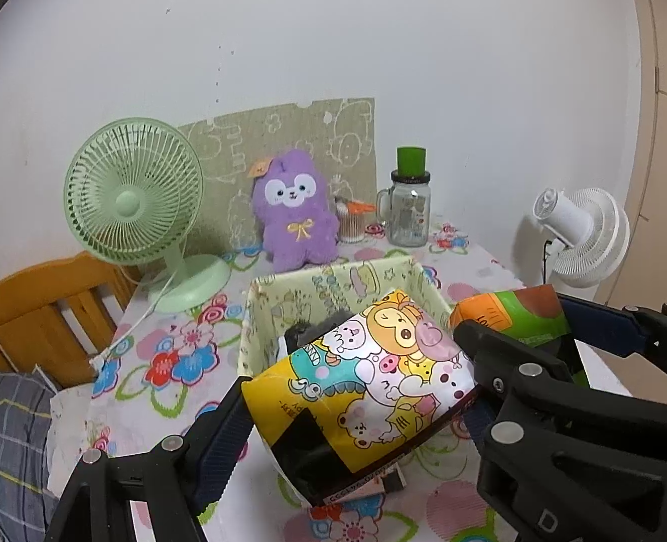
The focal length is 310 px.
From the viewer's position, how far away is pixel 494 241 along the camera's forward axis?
31.52 inches

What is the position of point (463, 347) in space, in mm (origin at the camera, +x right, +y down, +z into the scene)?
(50, 29, 108)

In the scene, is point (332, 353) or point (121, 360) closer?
point (332, 353)

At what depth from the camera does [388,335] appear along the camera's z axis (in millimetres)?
104

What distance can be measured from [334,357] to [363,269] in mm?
264

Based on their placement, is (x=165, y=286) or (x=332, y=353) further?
(x=165, y=286)

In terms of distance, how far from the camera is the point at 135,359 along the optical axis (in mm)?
388

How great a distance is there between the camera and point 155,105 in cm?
46.1

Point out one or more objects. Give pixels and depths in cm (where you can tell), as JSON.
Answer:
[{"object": "green lid", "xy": [411, 162], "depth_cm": 50.7}, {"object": "white fan", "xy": [582, 234], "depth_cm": 59.1}, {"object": "wooden chair", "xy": [40, 314]}, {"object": "green desk fan", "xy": [133, 198], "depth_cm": 33.4}, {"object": "purple plush toy", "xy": [296, 209], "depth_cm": 52.3}, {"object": "yellow cartoon-print tissue pack", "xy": [381, 364], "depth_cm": 9.8}]

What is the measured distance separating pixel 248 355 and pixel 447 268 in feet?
1.245

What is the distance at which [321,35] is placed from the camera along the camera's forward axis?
468 mm

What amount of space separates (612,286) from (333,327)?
1334 mm

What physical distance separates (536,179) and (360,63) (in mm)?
588

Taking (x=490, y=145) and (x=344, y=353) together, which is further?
(x=490, y=145)

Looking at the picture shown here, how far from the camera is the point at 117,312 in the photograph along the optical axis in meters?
0.630

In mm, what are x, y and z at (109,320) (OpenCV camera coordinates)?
(-574, 109, 624)

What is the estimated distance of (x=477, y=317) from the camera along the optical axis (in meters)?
0.111

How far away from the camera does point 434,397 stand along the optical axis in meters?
0.089
